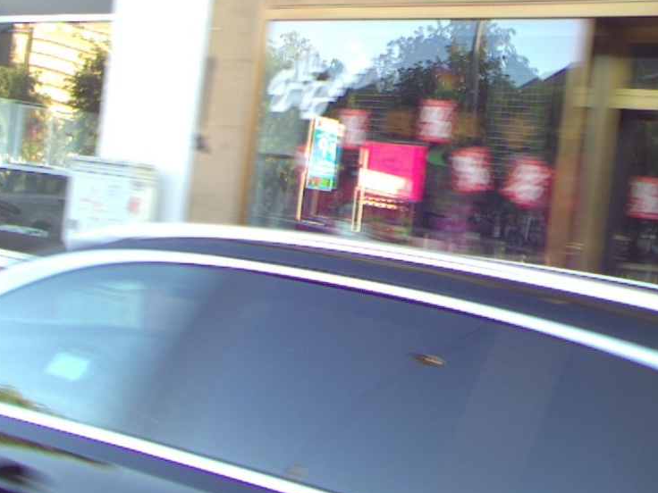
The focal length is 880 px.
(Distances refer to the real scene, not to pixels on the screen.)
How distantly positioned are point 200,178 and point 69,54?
696 centimetres

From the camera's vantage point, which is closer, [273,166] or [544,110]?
[273,166]

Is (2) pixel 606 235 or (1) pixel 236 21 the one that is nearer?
(2) pixel 606 235

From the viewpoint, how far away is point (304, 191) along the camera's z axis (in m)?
8.08

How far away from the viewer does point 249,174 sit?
7.13 metres

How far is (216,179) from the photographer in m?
7.44

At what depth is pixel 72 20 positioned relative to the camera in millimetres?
8838

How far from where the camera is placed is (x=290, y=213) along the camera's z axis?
7827 millimetres

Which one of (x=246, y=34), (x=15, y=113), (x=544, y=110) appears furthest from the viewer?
(x=544, y=110)

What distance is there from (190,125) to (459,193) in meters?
2.56

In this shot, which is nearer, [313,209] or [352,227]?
[352,227]

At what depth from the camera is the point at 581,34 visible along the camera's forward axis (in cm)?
582

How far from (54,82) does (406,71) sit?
5842mm

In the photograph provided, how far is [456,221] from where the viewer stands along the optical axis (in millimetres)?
6388

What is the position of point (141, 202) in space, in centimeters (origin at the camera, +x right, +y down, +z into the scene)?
(-162, -37, 758)

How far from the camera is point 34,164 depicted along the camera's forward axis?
35.3 feet

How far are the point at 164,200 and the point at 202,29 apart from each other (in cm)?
150

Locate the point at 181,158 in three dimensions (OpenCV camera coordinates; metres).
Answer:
(-1.30, -0.74, 7.71)

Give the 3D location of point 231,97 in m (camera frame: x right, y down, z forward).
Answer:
(-0.82, -1.20, 7.37)

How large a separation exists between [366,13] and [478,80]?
5.82m

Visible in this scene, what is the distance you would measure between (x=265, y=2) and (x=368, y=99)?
8.87 ft

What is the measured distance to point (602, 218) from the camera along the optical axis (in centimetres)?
639

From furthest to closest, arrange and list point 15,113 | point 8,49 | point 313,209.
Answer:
point 8,49, point 15,113, point 313,209
